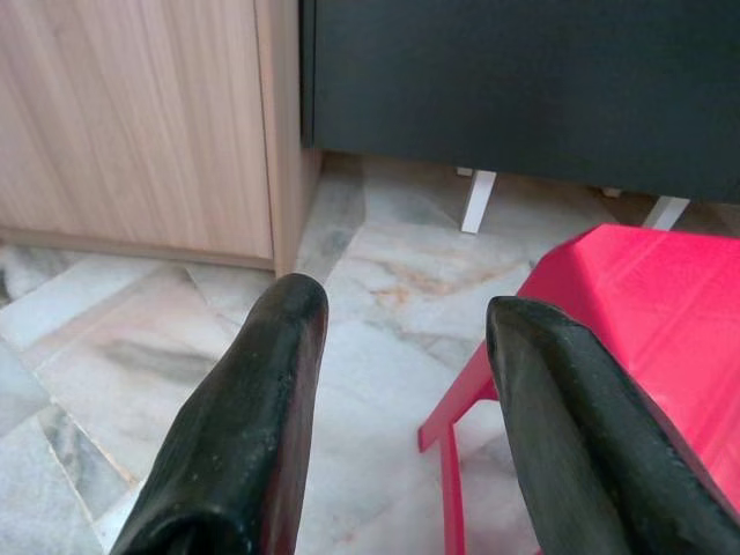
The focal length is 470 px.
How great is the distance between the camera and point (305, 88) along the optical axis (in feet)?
2.553

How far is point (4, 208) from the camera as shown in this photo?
789 mm

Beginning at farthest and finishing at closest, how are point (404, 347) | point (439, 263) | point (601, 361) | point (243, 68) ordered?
1. point (439, 263)
2. point (404, 347)
3. point (243, 68)
4. point (601, 361)

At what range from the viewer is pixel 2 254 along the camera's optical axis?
0.882 meters

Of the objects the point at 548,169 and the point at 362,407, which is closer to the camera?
the point at 362,407

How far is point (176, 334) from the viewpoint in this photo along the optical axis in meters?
0.802

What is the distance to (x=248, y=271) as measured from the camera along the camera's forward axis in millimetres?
924

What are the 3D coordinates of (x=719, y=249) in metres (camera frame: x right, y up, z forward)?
(0.284, 0.023, 0.385)

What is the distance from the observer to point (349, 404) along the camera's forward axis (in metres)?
0.747

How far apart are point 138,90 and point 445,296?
0.624 m

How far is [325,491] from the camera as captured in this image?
0.647 metres

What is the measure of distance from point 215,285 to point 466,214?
1.807 ft

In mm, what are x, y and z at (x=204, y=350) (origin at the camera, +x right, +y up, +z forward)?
(-284, -123, 786)

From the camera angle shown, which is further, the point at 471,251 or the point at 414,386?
the point at 471,251

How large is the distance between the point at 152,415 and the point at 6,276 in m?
0.421

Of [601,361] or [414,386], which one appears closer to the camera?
[601,361]

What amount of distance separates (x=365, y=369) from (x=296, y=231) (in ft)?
1.002

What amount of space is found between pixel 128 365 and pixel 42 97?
0.408m

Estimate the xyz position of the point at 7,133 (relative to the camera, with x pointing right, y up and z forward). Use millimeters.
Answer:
(-536, 210, 686)

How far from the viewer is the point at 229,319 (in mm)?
838

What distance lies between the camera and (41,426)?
67.0 centimetres

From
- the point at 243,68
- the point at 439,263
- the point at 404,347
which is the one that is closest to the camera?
the point at 243,68

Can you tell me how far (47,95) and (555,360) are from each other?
783 mm
